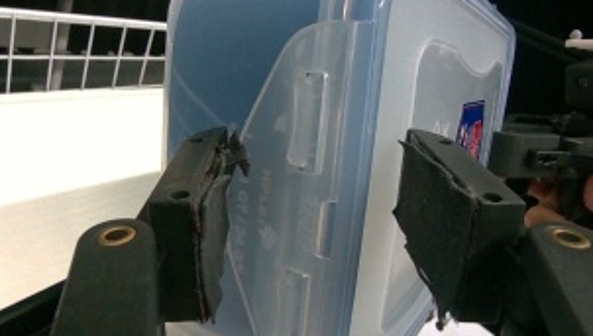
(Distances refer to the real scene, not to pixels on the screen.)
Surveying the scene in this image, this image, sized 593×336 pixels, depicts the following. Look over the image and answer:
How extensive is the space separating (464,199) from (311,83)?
0.140 feet

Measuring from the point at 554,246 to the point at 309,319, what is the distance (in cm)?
6.1

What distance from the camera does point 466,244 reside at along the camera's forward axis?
0.252ft

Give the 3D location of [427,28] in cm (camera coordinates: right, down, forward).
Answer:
(4.4, -4.7, 14.3)

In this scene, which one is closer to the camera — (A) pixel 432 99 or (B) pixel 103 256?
(B) pixel 103 256

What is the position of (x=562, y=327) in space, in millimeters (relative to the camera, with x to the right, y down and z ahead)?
(33, 20, 56)

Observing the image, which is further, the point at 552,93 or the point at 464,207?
the point at 552,93

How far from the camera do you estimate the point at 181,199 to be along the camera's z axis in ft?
0.247

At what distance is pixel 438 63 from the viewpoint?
0.166 metres

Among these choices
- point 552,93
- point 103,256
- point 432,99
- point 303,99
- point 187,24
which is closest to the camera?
point 103,256

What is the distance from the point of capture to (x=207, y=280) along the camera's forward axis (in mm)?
81

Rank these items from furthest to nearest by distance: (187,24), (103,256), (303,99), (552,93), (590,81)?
(552,93) → (590,81) → (187,24) → (303,99) → (103,256)

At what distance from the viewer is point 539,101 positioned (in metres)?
1.138

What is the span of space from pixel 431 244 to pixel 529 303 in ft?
0.077

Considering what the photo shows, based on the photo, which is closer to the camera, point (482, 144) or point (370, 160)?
point (370, 160)

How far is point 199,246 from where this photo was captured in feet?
0.254

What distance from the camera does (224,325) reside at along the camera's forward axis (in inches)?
5.56

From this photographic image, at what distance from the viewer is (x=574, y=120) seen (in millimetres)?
282

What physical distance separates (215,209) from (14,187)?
158mm

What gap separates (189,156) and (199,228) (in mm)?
22

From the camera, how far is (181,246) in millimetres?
76

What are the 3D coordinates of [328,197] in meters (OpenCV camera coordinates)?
(0.007, 0.007, 0.100)

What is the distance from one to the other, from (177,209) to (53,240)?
136mm
